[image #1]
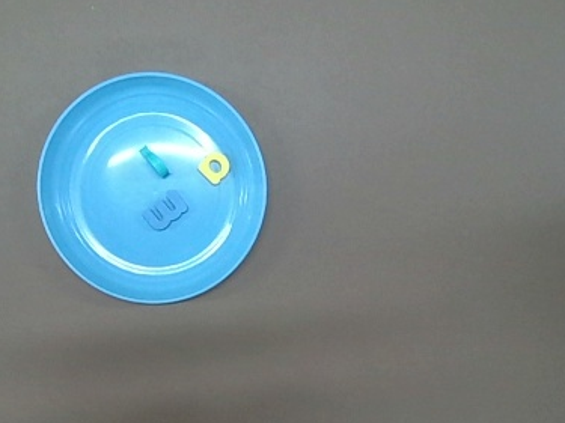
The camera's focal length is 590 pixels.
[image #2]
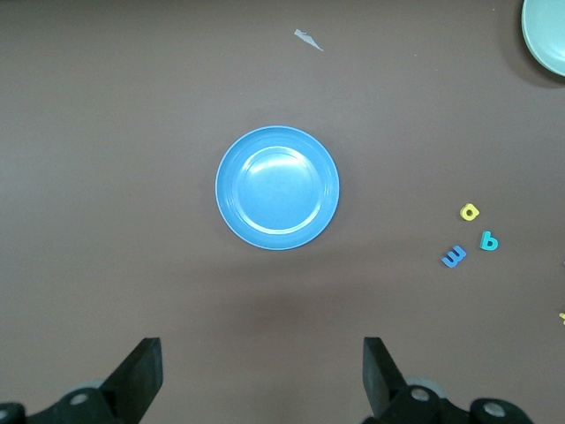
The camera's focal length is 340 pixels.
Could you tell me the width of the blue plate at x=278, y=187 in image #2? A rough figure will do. ~20 centimeters.
